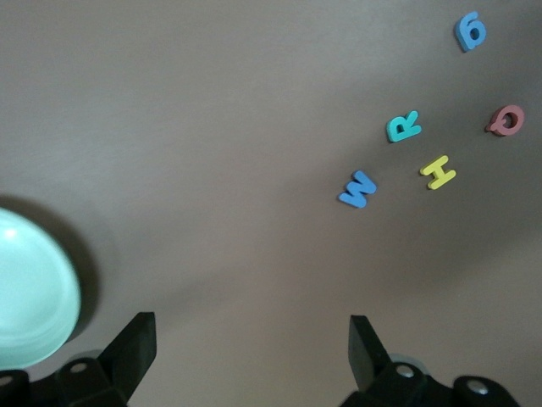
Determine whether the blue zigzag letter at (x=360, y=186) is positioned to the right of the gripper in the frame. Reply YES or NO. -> YES
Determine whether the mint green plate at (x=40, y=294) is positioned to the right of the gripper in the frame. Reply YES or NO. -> NO
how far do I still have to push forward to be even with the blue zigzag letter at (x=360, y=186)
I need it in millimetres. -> 212 millimetres
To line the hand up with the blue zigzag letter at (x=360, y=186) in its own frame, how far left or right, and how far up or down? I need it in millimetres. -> 107 millimetres to the right / 67 millimetres up
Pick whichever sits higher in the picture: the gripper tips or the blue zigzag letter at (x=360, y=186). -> the blue zigzag letter at (x=360, y=186)
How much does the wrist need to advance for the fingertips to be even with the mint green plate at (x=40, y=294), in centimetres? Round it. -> 21 centimetres
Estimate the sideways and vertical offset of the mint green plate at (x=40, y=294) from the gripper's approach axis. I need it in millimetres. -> 260 millimetres to the left / 57 millimetres down
